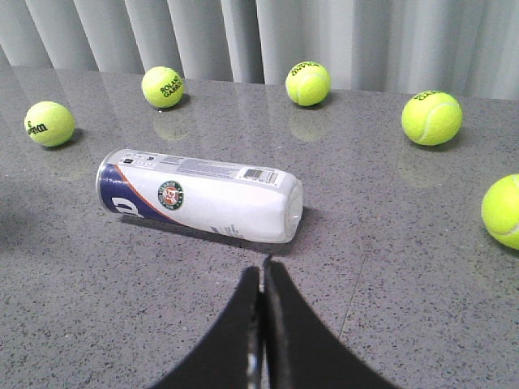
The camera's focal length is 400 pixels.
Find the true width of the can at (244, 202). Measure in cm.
7 cm
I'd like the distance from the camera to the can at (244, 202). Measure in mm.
363 mm
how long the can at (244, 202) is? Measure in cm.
21 cm
